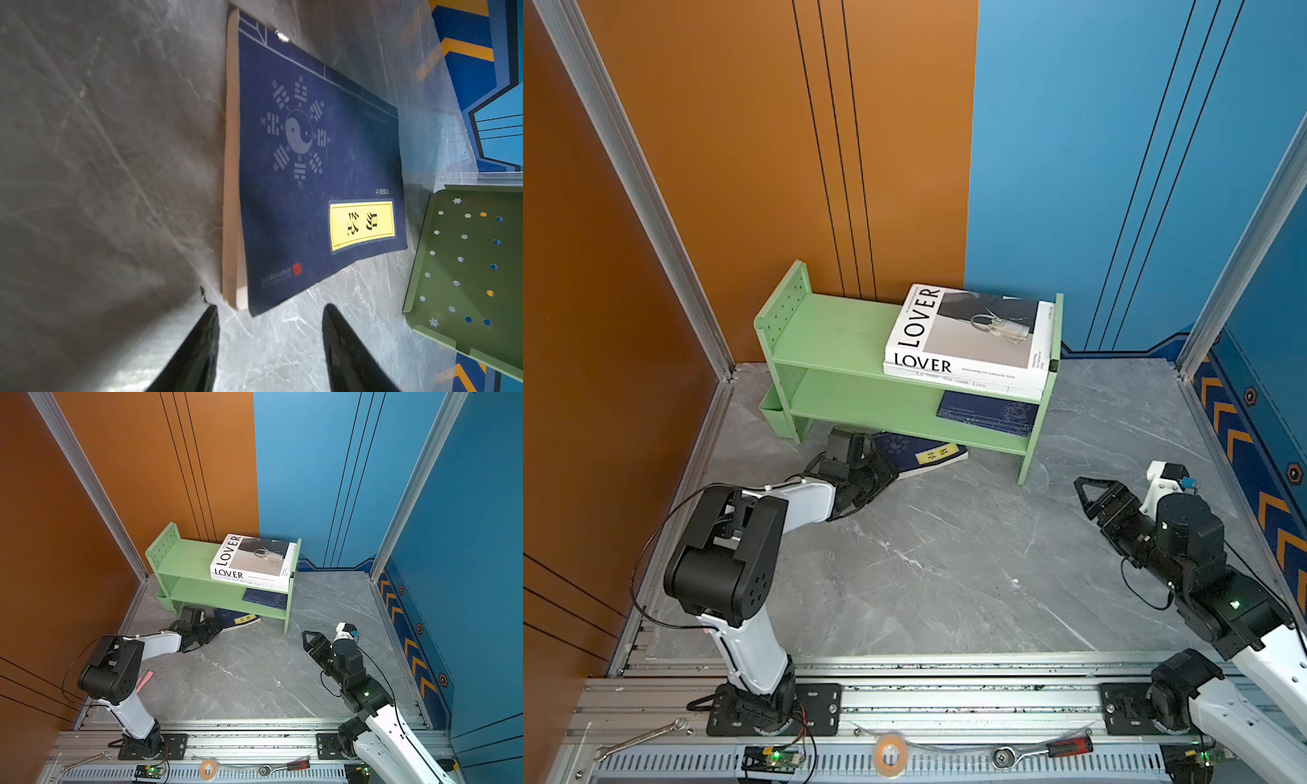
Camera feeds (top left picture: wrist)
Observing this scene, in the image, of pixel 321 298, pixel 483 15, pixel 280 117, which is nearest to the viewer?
pixel 280 117

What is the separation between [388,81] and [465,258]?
228mm

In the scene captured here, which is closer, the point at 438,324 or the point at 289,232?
the point at 289,232

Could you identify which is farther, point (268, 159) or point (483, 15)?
point (483, 15)

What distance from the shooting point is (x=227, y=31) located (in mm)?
110

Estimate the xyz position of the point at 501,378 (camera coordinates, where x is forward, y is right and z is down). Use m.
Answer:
(0.500, 0.568, 0.403)

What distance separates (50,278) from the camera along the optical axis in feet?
0.251

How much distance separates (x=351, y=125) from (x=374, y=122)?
0.039 meters

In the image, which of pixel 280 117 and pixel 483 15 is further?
pixel 483 15

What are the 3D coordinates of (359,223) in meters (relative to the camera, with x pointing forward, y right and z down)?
(0.177, 0.081, 0.021)

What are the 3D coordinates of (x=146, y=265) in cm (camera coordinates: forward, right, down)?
(9.4, -4.7, 2.7)

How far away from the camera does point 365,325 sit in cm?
21.5

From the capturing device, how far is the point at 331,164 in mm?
152

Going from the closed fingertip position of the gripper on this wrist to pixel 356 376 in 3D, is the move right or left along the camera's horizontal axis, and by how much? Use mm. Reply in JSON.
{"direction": "right", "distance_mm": 24}

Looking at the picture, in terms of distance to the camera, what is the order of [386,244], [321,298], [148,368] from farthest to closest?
1. [386,244]
2. [321,298]
3. [148,368]

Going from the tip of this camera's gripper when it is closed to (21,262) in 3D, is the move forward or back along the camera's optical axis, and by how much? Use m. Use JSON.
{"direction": "back", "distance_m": 0.022}

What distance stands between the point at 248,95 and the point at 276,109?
0.019 metres

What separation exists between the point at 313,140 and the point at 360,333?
183mm

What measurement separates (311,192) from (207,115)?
0.242 feet

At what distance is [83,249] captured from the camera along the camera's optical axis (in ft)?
0.266

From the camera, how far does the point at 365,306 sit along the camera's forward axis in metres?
0.213

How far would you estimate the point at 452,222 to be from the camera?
0.293 m

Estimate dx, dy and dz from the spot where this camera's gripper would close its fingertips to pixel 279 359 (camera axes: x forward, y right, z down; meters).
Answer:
(0.049, 0.008, 0.050)

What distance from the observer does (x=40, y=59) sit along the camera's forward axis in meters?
0.072

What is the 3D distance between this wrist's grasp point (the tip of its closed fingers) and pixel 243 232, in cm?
3.7

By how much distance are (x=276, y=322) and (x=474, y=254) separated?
0.930 ft

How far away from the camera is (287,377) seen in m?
0.150
